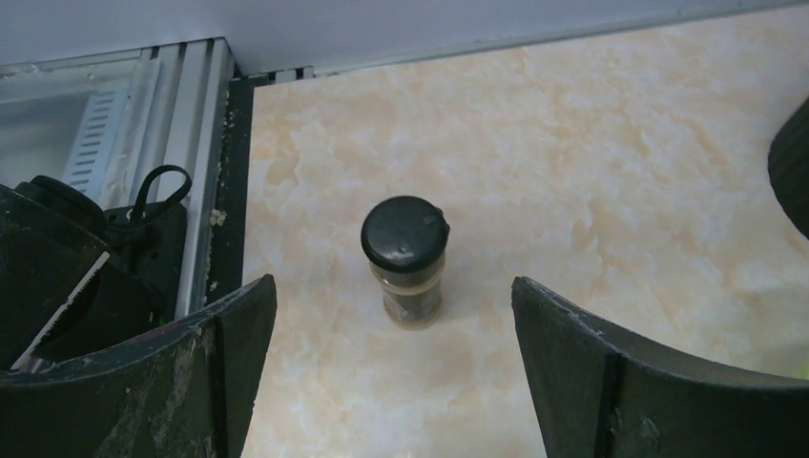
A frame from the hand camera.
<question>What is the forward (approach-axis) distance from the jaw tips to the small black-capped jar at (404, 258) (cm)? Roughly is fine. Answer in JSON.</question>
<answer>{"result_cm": 3}</answer>
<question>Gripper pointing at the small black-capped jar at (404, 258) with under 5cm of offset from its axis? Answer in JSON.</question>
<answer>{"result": true}</answer>
